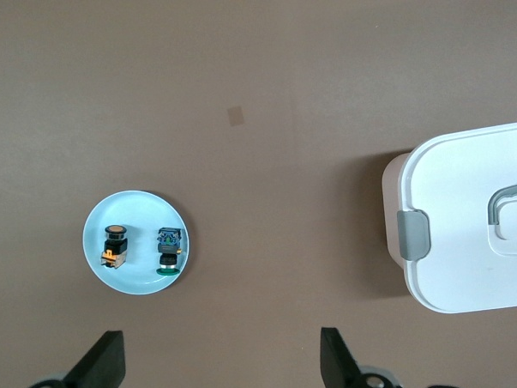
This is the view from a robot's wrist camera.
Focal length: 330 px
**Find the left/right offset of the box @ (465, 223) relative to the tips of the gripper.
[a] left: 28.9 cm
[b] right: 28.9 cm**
[b] right: 28.9 cm

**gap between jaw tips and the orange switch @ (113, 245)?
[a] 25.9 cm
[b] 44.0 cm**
[b] 44.0 cm

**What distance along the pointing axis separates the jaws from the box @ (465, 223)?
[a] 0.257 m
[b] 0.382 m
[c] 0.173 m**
[a] 0.257 m

